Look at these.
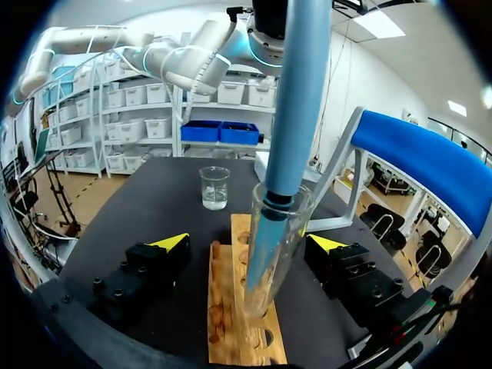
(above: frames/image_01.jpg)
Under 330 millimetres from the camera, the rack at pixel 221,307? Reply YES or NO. YES
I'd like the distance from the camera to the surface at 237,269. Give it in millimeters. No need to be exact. In this image, the depth of the surface at 237,269 is roughly 147 millimetres.
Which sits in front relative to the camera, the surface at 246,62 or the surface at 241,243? Between the surface at 241,243 and the surface at 246,62, the nearer to the camera turns out to be the surface at 241,243.
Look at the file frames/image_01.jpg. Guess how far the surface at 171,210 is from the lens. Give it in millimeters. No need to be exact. Along the camera's viewing axis, the surface at 171,210 is 335 millimetres out.
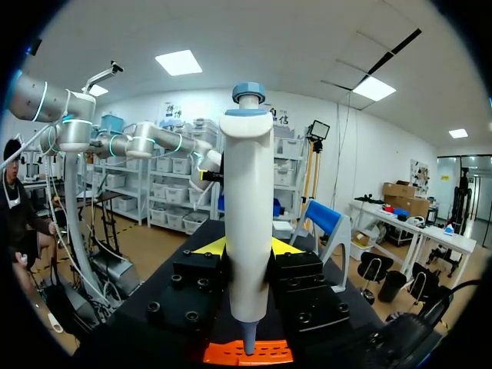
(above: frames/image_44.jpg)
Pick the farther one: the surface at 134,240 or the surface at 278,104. Between the surface at 134,240 and the surface at 278,104, the more distant from the lens is the surface at 278,104.
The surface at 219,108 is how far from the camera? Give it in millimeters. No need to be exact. Seen from the camera, the surface at 219,108 lies at a depth of 2689 millimetres.
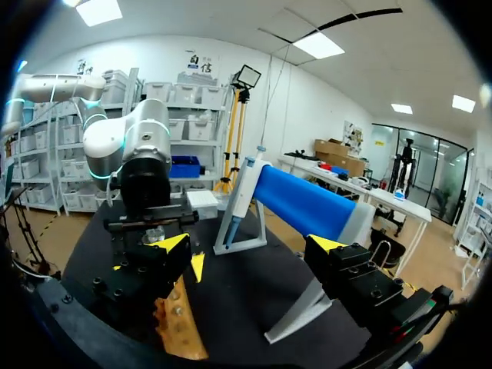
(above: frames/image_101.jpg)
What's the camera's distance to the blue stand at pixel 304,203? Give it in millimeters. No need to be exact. Relative to the camera, the blue stand at pixel 304,203 sits at a depth of 217 millimetres.
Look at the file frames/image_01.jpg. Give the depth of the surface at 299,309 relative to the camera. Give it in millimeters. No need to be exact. The estimated depth of the surface at 299,309 from the camera is 169 millimetres.
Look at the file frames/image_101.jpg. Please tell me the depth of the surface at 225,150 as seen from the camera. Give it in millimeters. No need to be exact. The estimated depth of the surface at 225,150 from the camera is 1867 millimetres.
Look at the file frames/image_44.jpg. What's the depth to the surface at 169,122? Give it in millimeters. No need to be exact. The depth of the surface at 169,122 is 2720 millimetres.
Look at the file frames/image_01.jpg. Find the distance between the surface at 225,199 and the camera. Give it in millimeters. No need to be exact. The surface at 225,199 lies at roughly 367 millimetres from the camera.
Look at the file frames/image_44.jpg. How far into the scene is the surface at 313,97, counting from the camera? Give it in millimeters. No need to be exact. From where the picture was taken, the surface at 313,97 is about 2604 millimetres away.
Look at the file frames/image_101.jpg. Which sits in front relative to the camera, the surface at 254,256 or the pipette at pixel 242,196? When the surface at 254,256 and the pipette at pixel 242,196 are compared by distance to the camera, the closer is the pipette at pixel 242,196.
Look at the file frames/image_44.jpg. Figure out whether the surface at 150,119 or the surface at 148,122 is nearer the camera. Between the surface at 148,122 and the surface at 150,119, the one that comes first in depth is the surface at 148,122.
